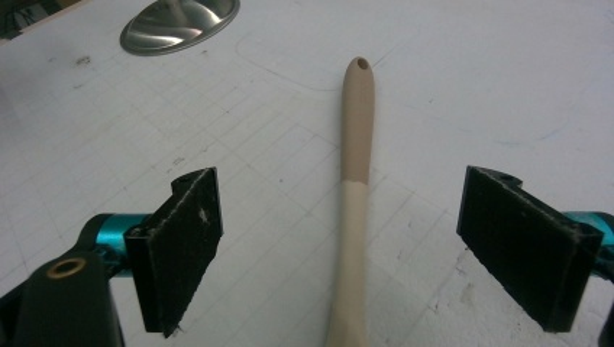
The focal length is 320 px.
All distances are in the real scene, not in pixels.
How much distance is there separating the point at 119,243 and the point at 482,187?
93 millimetres

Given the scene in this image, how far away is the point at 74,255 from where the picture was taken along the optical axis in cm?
6.1

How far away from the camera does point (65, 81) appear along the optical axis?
335mm

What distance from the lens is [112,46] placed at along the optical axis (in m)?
0.367

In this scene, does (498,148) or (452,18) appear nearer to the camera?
(498,148)

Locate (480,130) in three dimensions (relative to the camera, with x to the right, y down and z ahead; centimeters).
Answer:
(11.0, -2.7, 19.9)

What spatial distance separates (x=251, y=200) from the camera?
0.198 meters

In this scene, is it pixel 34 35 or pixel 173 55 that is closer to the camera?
pixel 173 55

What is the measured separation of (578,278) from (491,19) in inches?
10.84

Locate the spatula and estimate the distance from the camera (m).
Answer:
[355, 190], 0.185 m

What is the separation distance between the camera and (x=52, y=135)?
0.915 feet

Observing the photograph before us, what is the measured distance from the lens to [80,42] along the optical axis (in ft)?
1.283

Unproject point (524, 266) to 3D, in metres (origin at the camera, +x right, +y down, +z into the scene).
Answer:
(0.050, 0.022, 0.072)

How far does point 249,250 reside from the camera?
177 mm

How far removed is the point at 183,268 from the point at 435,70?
0.233m

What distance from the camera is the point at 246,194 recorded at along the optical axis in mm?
201

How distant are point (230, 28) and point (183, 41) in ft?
0.173

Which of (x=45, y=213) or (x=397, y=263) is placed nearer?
(x=397, y=263)
